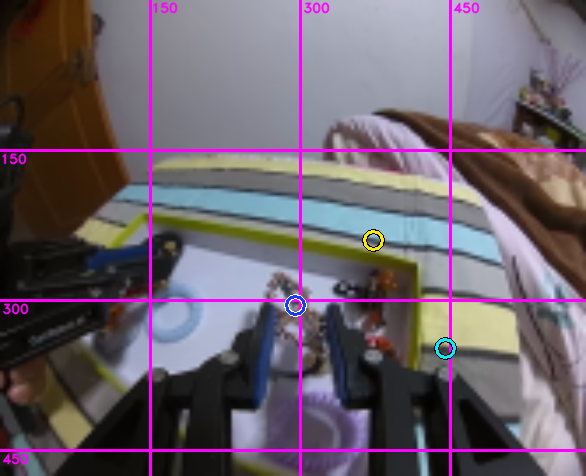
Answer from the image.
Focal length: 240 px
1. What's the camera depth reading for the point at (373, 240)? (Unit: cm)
22.7 centimeters
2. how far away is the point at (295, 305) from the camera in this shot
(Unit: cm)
13.5 centimeters
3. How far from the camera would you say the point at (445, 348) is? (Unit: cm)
13.4 centimeters
